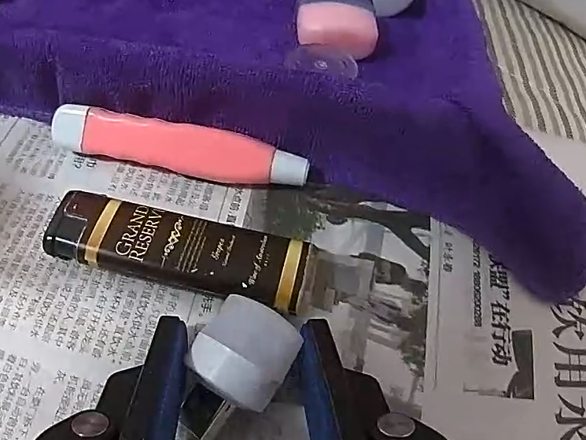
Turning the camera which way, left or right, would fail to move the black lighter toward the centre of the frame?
Right
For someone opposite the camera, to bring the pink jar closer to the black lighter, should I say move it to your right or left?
Right
